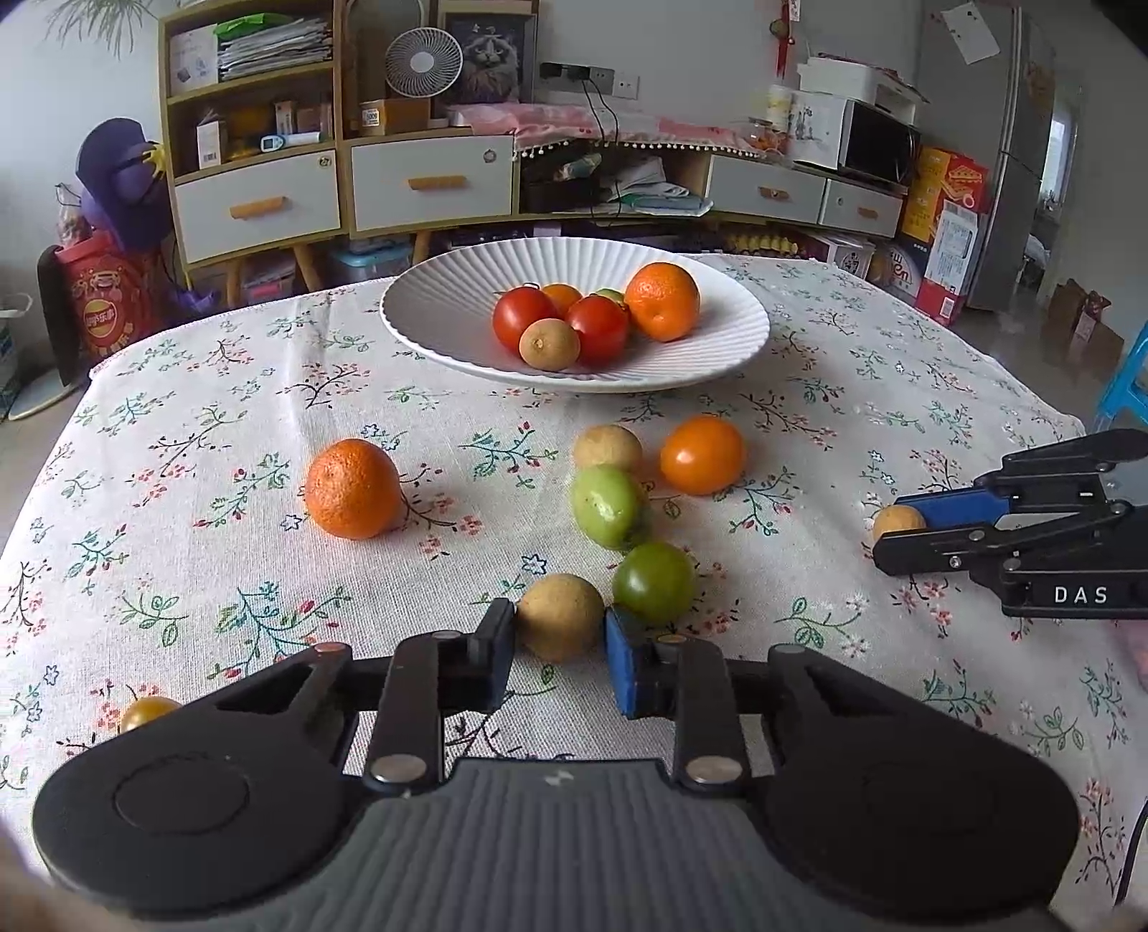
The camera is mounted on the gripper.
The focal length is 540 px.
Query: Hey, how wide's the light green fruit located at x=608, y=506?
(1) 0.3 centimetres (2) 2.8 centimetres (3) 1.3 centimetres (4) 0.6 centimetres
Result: (2) 2.8 centimetres
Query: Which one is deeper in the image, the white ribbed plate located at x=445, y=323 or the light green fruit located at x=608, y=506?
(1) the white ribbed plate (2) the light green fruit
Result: (1) the white ribbed plate
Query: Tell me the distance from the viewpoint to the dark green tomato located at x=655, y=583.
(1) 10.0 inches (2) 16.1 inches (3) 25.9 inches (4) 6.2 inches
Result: (4) 6.2 inches
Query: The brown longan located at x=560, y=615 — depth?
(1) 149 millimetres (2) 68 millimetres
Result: (1) 149 millimetres
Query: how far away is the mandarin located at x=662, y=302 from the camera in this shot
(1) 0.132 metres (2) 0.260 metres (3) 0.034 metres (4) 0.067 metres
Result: (2) 0.260 metres
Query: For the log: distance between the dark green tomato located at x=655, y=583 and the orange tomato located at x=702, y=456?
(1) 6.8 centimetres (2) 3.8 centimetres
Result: (1) 6.8 centimetres
